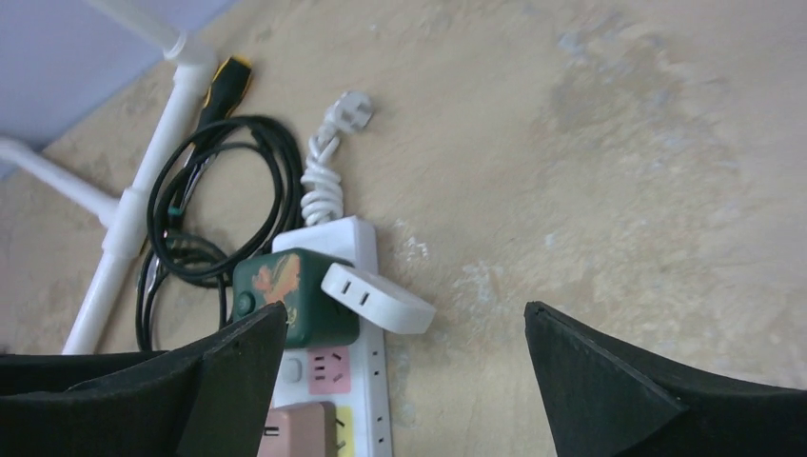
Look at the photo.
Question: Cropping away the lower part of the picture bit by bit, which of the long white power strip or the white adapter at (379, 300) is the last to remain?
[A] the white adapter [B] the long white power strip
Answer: A

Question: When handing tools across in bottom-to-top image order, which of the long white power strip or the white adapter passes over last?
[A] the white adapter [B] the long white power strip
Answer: A

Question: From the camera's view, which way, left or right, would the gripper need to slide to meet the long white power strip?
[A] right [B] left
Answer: B

